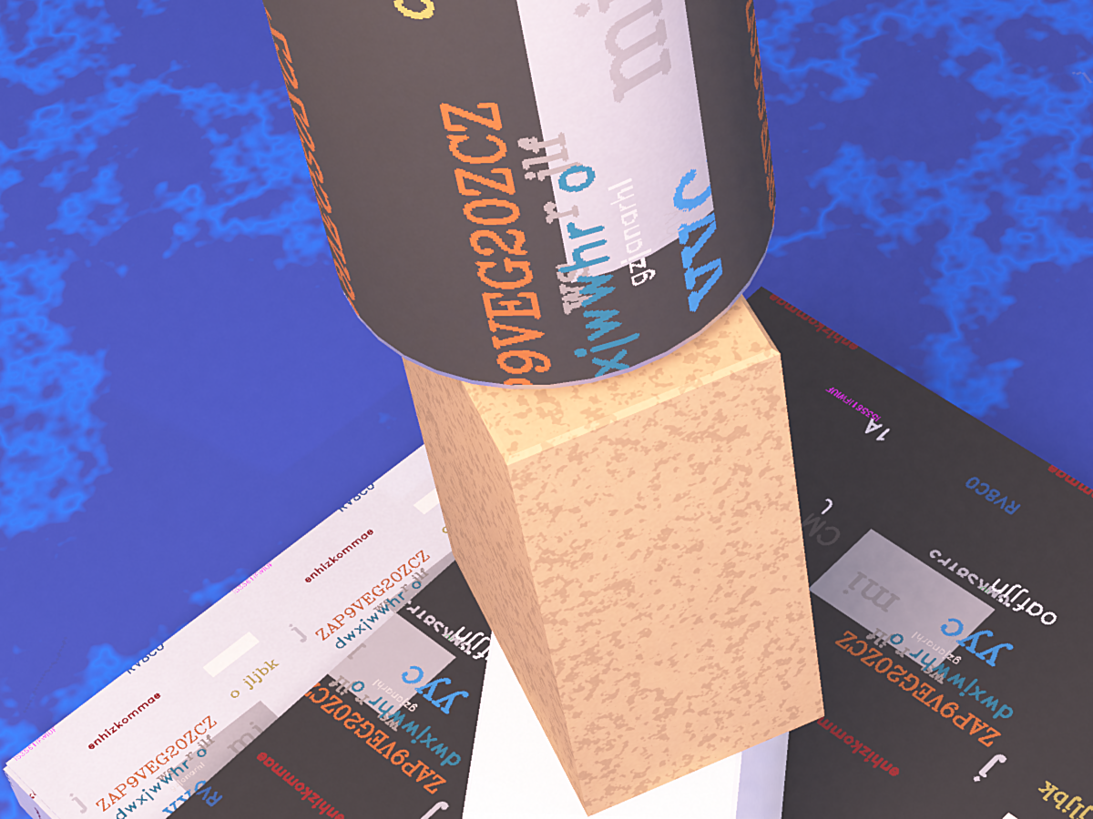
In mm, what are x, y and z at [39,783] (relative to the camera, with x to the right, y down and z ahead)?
(-100, 74, 652)

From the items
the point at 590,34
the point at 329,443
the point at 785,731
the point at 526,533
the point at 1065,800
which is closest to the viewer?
the point at 590,34

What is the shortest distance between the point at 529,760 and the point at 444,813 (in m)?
0.072

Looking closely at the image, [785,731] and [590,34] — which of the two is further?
[785,731]

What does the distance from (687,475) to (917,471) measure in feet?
0.571

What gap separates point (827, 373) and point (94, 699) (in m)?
0.161

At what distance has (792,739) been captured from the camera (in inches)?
24.29

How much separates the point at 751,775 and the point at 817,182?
0.220 meters

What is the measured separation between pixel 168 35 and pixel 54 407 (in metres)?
0.117

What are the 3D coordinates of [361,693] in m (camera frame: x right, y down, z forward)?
(-0.036, 0.055, 0.637)

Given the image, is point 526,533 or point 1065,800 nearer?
point 526,533

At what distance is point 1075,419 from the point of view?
69.4 centimetres

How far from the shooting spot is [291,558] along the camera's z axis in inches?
26.77

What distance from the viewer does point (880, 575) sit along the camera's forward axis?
25.12 inches

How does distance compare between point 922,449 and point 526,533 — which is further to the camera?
point 922,449

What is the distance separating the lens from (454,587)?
2.132 ft

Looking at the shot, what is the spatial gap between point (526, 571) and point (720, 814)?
0.222ft

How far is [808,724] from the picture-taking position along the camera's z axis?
2.029ft

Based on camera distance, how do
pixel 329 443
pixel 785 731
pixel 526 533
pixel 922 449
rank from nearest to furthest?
pixel 526 533 < pixel 785 731 < pixel 922 449 < pixel 329 443

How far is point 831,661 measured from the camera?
0.627 meters

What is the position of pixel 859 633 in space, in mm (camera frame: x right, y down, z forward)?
(59, 43, 630)

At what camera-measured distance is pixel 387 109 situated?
43.2 centimetres

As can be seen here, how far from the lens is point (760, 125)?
1.531 ft
